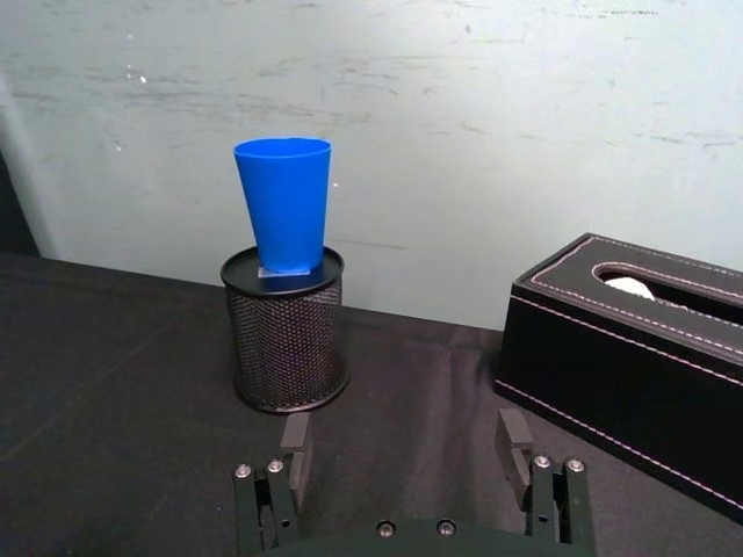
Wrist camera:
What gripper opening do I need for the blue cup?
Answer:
approximately 0.050 metres
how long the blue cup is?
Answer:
approximately 0.096 metres
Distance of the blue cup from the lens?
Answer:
approximately 0.272 metres
